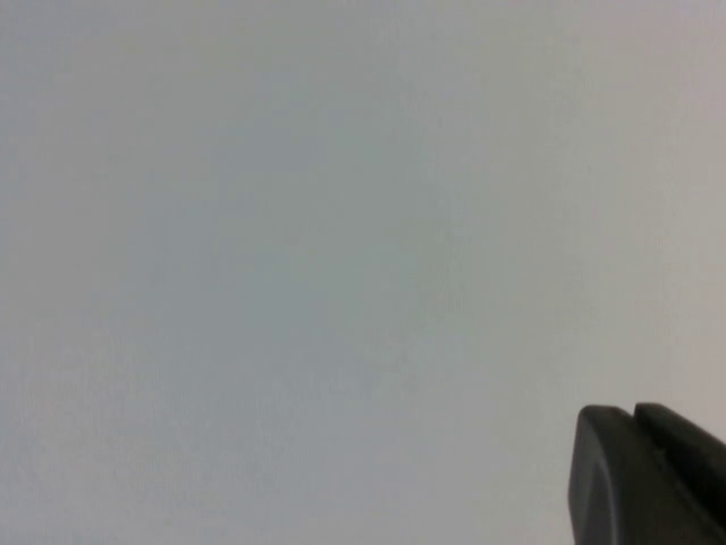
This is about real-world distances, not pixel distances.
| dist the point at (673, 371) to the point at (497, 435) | 11 centimeters |
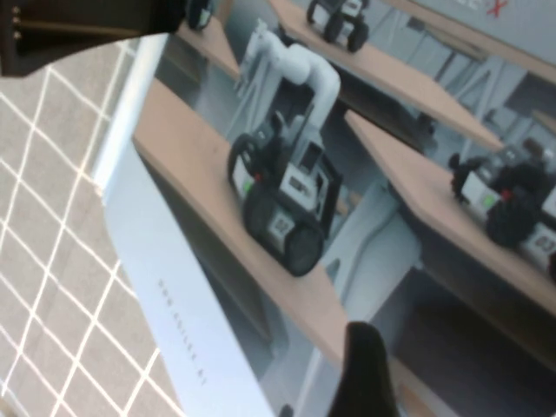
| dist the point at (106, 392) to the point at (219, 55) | 23 centimeters |
